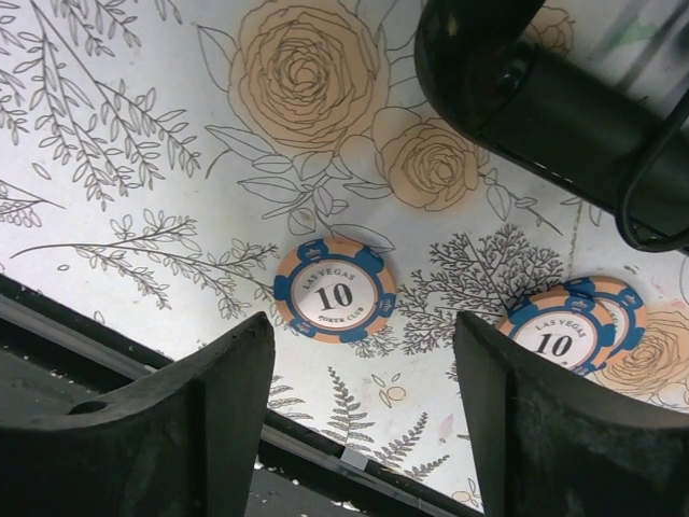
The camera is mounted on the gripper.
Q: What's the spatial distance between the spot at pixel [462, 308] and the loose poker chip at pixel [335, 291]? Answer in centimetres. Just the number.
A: 4.3
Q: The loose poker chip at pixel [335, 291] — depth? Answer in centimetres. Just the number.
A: 15.2
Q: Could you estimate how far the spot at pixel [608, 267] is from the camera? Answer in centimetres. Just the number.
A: 14.2
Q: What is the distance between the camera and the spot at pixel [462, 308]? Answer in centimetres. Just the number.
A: 15.4
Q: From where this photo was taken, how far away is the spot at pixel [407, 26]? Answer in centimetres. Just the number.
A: 11.3
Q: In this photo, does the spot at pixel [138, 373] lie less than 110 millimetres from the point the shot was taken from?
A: no
